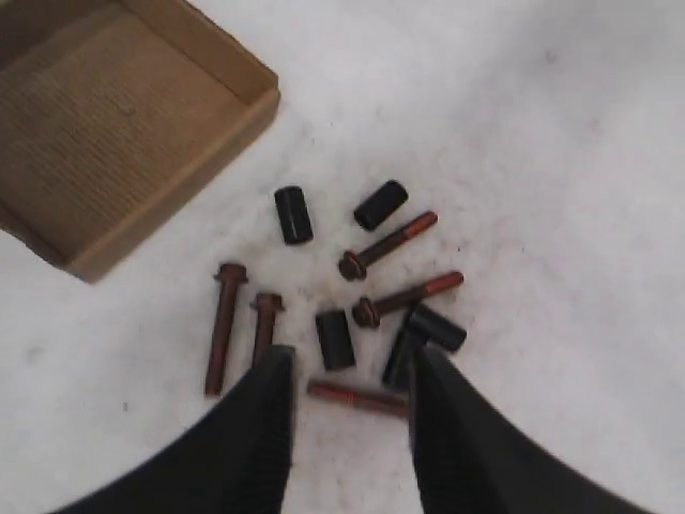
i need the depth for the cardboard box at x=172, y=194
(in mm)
approximately 298 millimeters
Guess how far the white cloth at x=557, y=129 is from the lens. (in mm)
approximately 410 millimeters
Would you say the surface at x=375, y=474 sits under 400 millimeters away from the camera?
yes
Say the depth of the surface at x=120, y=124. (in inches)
approximately 13.2 inches
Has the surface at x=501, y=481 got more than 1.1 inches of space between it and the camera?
yes
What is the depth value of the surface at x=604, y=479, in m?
approximately 0.314 meters
